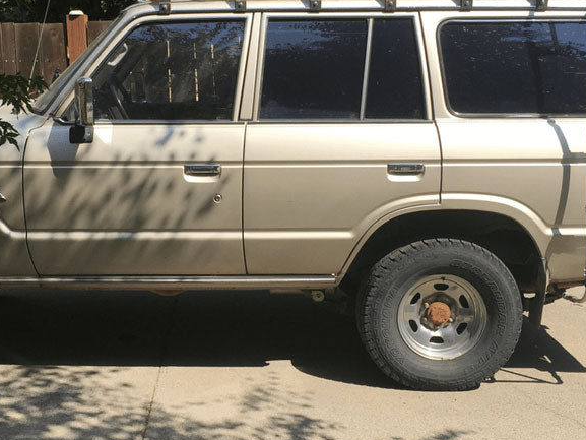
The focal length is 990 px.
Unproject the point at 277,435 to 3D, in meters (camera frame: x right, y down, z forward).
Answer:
(-0.08, 1.08, 5.00)

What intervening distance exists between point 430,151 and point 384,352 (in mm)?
1134

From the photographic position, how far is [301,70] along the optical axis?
18.1ft

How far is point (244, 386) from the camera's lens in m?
5.70

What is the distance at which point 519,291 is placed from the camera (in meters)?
5.64

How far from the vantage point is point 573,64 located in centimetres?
556

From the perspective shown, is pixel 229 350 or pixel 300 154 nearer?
pixel 300 154

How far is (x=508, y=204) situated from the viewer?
215 inches

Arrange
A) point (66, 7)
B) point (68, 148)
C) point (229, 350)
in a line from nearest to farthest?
point (68, 148)
point (229, 350)
point (66, 7)

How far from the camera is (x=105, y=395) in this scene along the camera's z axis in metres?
5.49

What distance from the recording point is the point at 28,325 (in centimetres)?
681

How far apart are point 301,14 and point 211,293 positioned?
2.88 m

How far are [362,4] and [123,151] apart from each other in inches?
62.0

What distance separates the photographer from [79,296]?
756cm

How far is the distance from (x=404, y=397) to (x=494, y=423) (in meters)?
0.56

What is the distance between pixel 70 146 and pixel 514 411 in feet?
9.15

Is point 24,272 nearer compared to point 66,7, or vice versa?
point 24,272

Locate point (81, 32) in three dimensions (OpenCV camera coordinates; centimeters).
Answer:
(-222, -197, 1021)

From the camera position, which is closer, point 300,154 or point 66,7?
point 300,154

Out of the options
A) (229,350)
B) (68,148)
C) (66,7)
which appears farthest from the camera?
(66,7)

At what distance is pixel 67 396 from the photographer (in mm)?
5441

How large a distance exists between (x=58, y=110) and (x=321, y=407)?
2.19 m

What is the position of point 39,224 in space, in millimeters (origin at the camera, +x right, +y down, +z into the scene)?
(-1399, 23, 5378)
